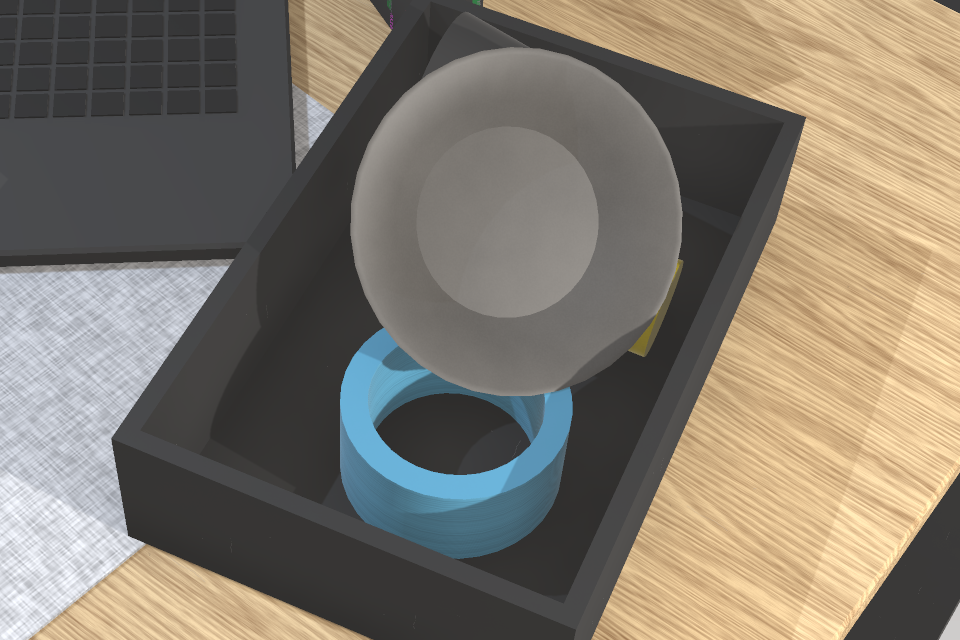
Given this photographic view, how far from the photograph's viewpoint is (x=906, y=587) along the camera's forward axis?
1.457m

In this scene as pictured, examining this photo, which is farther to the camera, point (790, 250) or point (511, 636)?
point (790, 250)

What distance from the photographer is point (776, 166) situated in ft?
2.736

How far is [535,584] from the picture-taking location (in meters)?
0.773

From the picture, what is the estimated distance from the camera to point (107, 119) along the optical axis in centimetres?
91.2

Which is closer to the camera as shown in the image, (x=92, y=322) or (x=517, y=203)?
(x=517, y=203)

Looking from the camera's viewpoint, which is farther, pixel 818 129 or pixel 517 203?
pixel 818 129

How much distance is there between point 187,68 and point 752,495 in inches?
14.43

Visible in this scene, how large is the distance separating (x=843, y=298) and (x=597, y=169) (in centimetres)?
17.0

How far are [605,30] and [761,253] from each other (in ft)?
0.572

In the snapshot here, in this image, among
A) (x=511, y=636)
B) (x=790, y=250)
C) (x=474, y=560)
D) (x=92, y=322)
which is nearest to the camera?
(x=511, y=636)

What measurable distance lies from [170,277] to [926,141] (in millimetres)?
403

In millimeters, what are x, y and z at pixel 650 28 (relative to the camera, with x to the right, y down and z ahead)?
(94, -161, 999)

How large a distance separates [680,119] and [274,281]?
21.6cm

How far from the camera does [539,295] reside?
2.590 feet

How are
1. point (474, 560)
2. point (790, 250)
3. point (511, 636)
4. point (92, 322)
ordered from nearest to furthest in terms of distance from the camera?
point (511, 636) → point (474, 560) → point (92, 322) → point (790, 250)

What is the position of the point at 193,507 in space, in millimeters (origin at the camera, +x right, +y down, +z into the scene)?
(-117, 76, 734)

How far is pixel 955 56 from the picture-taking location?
3.281ft

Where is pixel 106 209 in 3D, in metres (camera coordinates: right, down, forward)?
(-0.181, -0.054, 0.875)

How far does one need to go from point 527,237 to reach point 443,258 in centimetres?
3.9

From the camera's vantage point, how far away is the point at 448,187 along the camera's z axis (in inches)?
30.49

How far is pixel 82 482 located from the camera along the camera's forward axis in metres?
0.794

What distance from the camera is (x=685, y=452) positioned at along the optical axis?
2.709 ft
